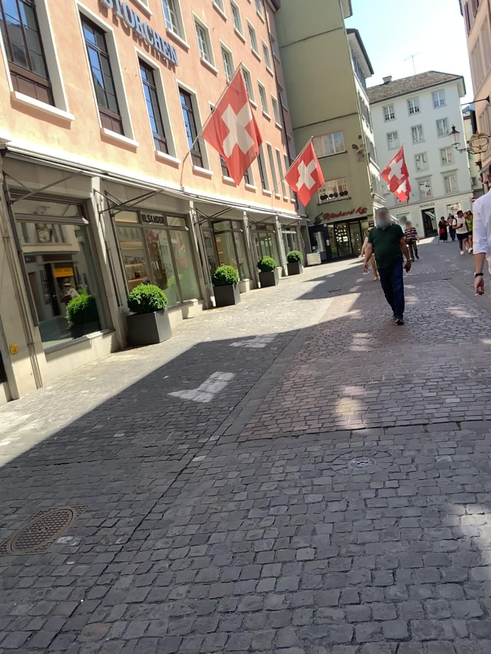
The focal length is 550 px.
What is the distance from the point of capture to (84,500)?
3.45 meters

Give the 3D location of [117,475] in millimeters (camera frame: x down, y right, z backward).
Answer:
(1038, -890, -3781)

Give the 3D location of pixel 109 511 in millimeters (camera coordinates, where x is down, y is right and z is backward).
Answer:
(1104, -810, -3246)

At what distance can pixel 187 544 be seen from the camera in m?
2.70

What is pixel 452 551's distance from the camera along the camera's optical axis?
2221mm

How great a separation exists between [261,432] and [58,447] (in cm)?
175

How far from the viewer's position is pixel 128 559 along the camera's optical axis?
8.75 ft

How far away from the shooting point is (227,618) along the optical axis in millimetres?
2080

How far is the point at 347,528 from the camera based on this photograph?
2.53m

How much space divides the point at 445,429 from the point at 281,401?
167 cm

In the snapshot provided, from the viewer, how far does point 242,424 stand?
4.44 m

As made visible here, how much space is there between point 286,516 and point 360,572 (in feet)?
2.12

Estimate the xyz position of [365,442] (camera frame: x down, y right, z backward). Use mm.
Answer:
(763, 777, -3566)

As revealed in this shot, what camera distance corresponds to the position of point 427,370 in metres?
4.86

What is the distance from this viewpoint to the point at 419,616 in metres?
1.89

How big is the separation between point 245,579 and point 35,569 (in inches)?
45.3
